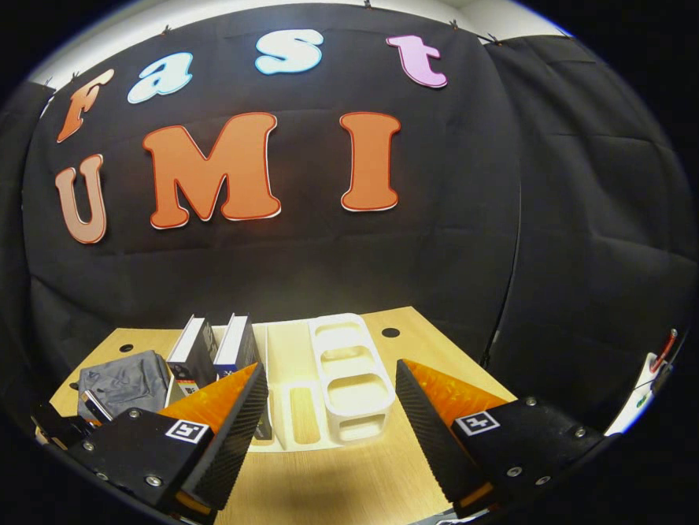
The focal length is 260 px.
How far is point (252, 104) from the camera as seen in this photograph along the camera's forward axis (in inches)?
19.79

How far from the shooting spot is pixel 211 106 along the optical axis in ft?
1.541

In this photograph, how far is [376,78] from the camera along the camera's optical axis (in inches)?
21.82

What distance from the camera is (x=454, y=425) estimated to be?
2.70 inches

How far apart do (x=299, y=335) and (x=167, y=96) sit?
80.6 cm

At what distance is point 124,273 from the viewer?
0.552 metres

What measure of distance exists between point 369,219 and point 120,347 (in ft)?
3.023

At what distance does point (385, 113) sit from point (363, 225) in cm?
38.7

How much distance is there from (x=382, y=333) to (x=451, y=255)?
397 mm

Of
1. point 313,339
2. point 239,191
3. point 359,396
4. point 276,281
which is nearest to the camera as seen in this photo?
point 359,396

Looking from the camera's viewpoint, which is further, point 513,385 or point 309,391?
point 513,385

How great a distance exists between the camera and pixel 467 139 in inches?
27.42

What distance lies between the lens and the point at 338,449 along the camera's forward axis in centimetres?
32.2

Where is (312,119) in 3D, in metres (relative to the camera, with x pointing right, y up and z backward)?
(-0.087, 0.429, -0.565)

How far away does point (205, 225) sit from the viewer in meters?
0.596

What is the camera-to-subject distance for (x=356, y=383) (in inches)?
14.54

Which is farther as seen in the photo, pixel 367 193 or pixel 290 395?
pixel 367 193

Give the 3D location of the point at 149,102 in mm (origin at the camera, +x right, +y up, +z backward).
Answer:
(-540, 518, -390)

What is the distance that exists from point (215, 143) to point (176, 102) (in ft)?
0.674

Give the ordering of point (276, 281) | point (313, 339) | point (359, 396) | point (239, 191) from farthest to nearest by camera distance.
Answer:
point (276, 281) > point (239, 191) > point (313, 339) > point (359, 396)

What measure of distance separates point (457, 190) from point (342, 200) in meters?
0.397

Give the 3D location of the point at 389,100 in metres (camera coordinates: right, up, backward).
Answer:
(0.133, 0.534, -0.592)

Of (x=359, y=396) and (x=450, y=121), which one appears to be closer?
(x=359, y=396)
